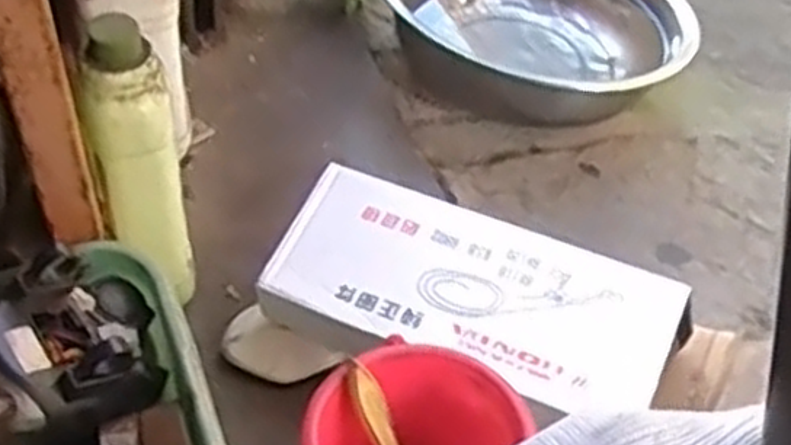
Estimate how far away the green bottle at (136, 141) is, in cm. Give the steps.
Edges: (108, 12), (183, 305)
True span ≈ 23.0 cm
Apparent span = √((183 − 108)² + (305 − 12)²) = 302 px
Focal length ≈ 1020 px
Depth = focal length × true span / apparent span = 1020 × 23.0 / 302 = 77.7 cm
